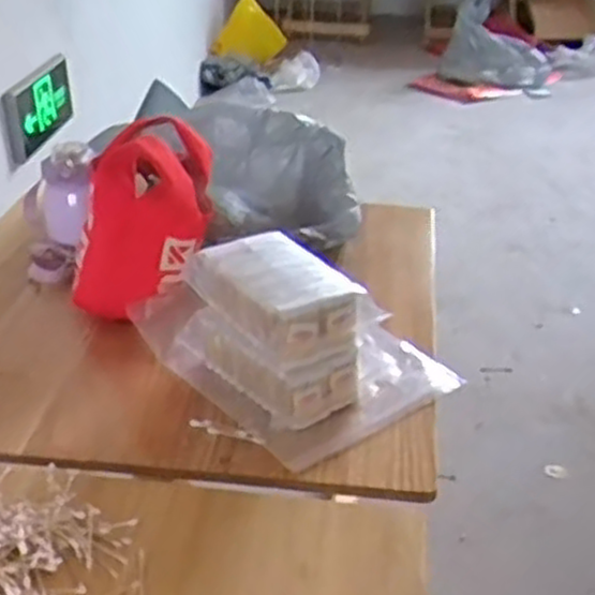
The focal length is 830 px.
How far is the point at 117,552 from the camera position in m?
0.826

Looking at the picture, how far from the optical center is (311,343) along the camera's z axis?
3.205 feet

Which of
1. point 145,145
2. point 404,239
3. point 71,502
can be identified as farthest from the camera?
point 404,239

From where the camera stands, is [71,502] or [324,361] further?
[324,361]

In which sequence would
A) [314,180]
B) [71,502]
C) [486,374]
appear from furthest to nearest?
[486,374]
[314,180]
[71,502]

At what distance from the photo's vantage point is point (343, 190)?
146.5 cm

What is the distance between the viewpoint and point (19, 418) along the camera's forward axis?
104.2 cm

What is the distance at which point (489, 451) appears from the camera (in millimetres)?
1825

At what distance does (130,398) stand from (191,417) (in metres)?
0.097

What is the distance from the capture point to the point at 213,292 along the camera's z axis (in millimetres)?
1079

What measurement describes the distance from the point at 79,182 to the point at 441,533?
0.938 metres

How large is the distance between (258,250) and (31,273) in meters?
0.435

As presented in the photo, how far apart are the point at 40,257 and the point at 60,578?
717 millimetres

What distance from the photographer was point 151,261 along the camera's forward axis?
1.212 m

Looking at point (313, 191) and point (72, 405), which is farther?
point (313, 191)

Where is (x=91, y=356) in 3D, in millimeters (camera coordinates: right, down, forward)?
(-288, 83, 1173)

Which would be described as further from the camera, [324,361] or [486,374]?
[486,374]

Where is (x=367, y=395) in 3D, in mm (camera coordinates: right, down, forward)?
(91, 127, 1080)

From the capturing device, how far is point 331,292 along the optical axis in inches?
40.07

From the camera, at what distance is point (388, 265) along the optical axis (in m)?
1.346

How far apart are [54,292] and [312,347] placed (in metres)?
0.508

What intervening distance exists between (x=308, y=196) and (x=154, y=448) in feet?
2.082

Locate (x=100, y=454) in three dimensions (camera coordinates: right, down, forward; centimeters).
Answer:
(-23.4, 18.6, 98.7)
